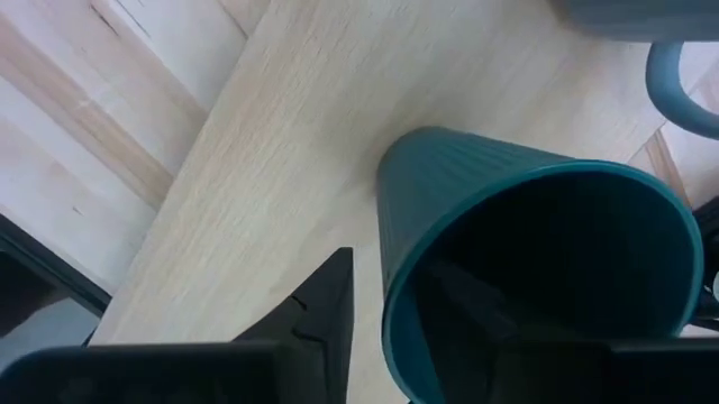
Does the handle at column 682, row 111 lie within pixel columns 0 to width / 2?
=> No.
Does a push to the left in the image carry the handle at column 682, row 111 away from or toward the dark teal-green cup at column 570, row 228?
=> Toward.
If objects were handed over in order from the top of the image to the bottom, which of the blue-grey mug at column 665, row 23 or the dark teal-green cup at column 570, row 228 would be handed over first?
=> The blue-grey mug.
If this photo were flipped upside down, would the handle at column 682, row 111 appear below the blue-grey mug at column 665, row 23?
=> No.
